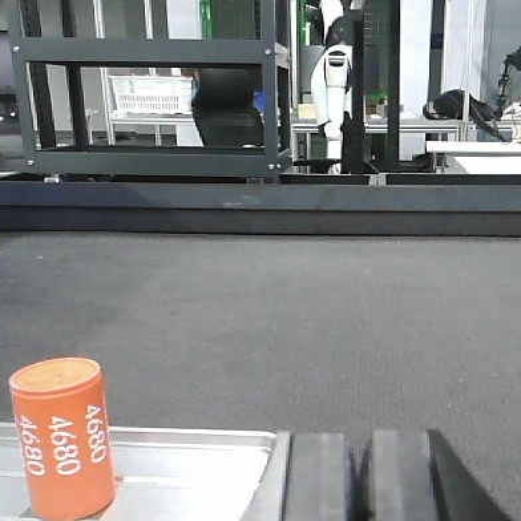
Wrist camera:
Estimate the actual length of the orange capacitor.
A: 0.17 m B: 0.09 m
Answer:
B
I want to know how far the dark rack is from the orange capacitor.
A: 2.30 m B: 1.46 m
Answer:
B
